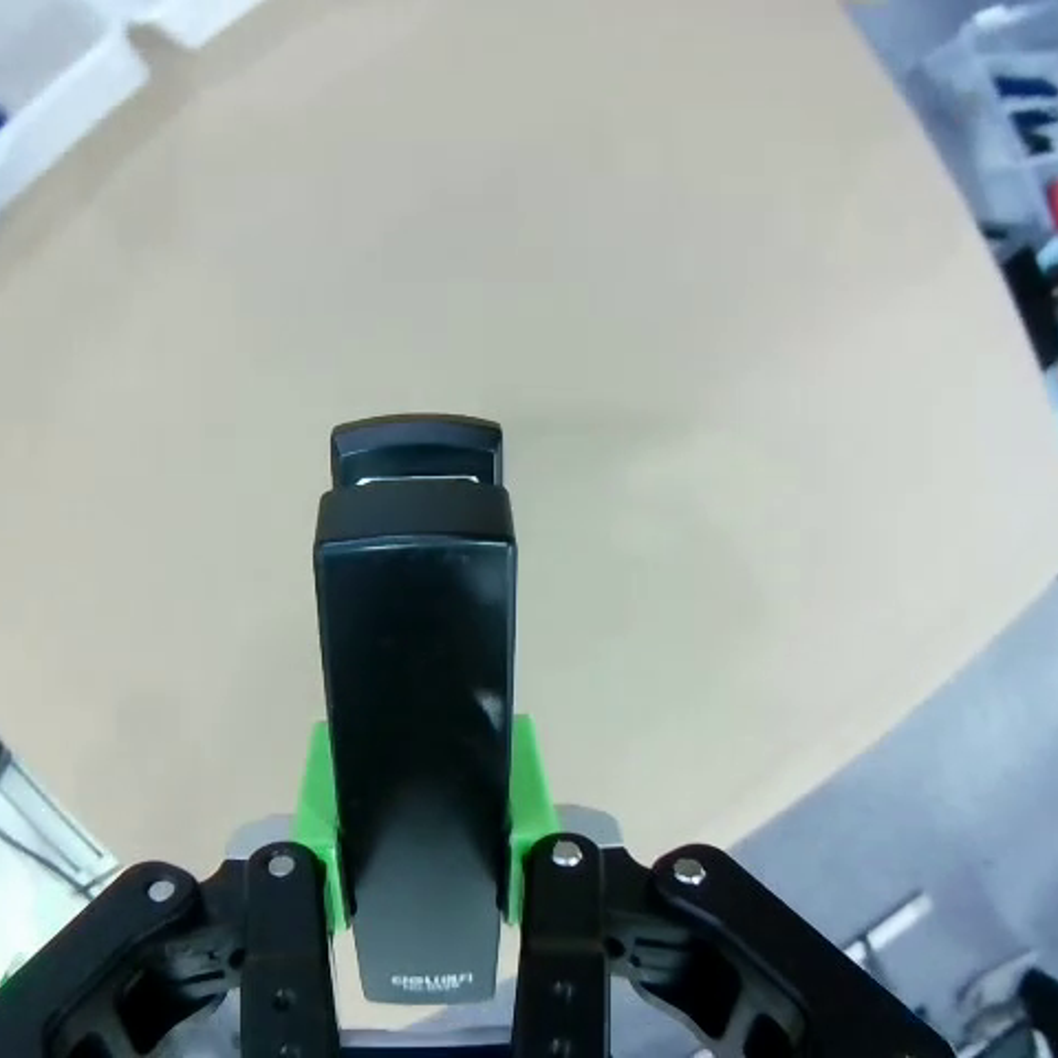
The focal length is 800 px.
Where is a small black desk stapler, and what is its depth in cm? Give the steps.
Pixel: (413, 662)
Edge pixels: (327, 709), (512, 709)
Apparent span = 512 - 327 = 185 px
Real span ≈ 2.5 cm
Depth = focal length * real span / apparent span = 800 * 2.5 / 185 = 10.8 cm
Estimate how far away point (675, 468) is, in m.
0.36
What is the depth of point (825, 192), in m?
0.33
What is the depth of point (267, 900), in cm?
9.8
